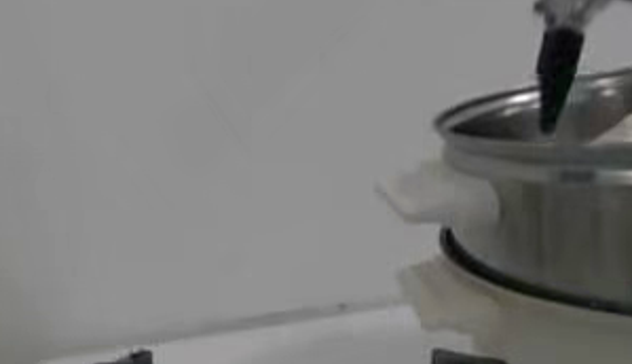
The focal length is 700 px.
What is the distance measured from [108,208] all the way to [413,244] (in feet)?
1.010

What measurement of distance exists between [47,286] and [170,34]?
0.284 meters

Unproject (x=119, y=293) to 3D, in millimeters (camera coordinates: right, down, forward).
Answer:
(-203, 114, 697)

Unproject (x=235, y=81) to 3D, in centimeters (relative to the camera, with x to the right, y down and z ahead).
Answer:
(-7.8, -9.6, 66.6)

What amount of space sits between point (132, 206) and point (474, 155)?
426mm

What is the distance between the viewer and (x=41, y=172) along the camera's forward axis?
666 millimetres

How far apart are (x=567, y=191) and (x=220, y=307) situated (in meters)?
0.472

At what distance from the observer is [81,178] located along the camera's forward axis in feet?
2.201

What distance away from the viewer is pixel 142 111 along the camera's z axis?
2.177ft

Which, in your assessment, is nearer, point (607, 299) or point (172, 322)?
point (607, 299)

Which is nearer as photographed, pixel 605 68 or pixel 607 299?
pixel 607 299

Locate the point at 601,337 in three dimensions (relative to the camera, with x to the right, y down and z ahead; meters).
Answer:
(0.121, 0.067, 0.305)

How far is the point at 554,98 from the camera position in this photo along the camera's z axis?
408 mm

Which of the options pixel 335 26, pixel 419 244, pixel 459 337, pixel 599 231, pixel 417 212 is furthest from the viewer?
pixel 419 244

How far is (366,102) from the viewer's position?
2.235 feet

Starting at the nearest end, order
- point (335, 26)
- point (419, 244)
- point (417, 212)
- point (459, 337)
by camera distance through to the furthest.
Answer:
1. point (417, 212)
2. point (459, 337)
3. point (335, 26)
4. point (419, 244)

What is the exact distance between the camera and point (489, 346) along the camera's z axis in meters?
0.359

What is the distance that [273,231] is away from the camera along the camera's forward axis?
0.698 meters

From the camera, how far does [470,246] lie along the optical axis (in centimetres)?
36.7

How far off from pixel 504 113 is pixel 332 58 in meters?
0.236

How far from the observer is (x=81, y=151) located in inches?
26.21

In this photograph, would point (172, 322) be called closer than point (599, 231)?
No

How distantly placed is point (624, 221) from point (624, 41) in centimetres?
47.1
